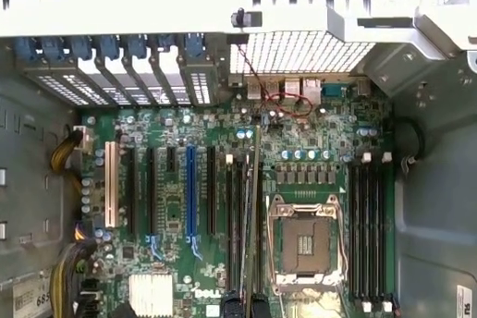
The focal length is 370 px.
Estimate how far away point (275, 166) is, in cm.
37.3
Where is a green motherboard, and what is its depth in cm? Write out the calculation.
Location: (159, 263)
Edges: (78, 224), (350, 217)
Apparent size = √((350 - 78)² + (224 - 217)²) = 272 px
Actual size ≈ 27.1 cm
Depth = focal length × actual size / apparent size = 370 × 27.1 / 272 = 36.9 cm
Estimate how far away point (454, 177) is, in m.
0.269
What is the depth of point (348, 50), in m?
0.279
